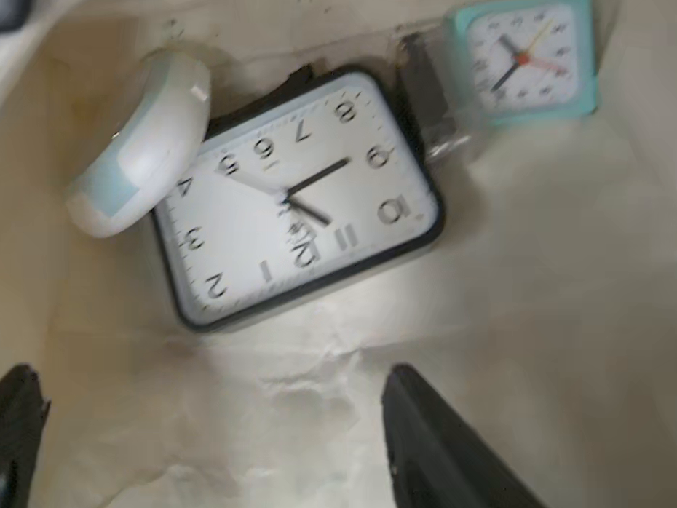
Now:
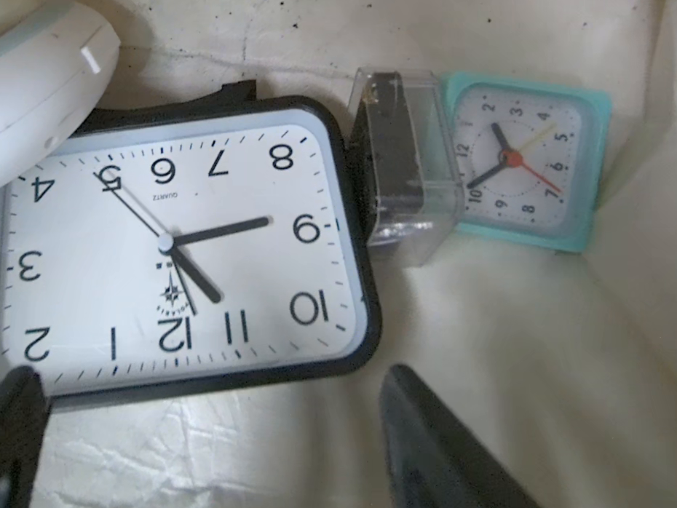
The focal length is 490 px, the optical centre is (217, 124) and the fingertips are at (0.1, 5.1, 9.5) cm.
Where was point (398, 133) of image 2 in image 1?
[428, 81]
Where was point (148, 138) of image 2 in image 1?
[246, 129]
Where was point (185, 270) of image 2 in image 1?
[301, 210]
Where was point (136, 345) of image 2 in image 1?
[281, 268]
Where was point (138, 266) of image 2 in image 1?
[266, 217]
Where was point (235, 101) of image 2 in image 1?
[300, 84]
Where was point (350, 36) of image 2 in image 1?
[372, 2]
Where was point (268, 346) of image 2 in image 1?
[371, 244]
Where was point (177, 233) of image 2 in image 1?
[286, 187]
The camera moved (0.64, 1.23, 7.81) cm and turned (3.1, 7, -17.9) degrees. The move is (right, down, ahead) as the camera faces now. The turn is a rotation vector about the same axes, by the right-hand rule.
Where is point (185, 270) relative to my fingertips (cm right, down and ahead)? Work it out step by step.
Match in image 1: (301, 210)
Lens distortion: small
Corrected for the turn = (301, 210) rotated by (-3.1, -7, 17.9) degrees = (207, 249)
Disparity in x = 207 − 185 = 22 px
Pixels from centre = 207 − 217 = -10 px
Depth = (focal length × move right − pixels from centre × move ahead) / disparity = (490 × 0.64 − (-10) × 7.81) / 22 = (313.6 − (-78.1)) / 22 = 391.7 / 22 = 17.8 cm
Right of the camera ≈ -1.1 cm
Down from the camera ≈ 4.9 cm
Offset = (right, down, depth) − fingertips = (-1.1, 4.9, 17.8) − (0.1, 5.1, 9.5) = (-1.2, -0.2, 8.3) cm
Is that point where the fingertips would close? no
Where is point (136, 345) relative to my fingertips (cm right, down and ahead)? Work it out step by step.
Match in image 1: (281, 268)
Lens distortion: small
Corrected for the turn = (281, 268) rotated by (-3.1, -7, 17.9) degrees = (170, 300)
Disparity in y = 300 − 345 = -45 px
Pixels from centre = 300 − 124 = 176 px
Depth = (focal length × move down − pixels from centre × move ahead) / disparity = (490 × 1.23 − 176 × 7.81) / (-45) = (602.7 − 1374.56) / (-45) = -771.86 / (-45) = 17.2 cm
Right of the camera ≈ -2.8 cm
Down from the camera ≈ 7.3 cm
Offset = (right, down, depth) − fingertips = (-2.8, 7.3, 17.2) − (0.1, 5.1, 9.5) = (-2.9, 2.2, 7.7) cm
Is that point where the fingertips would close? no
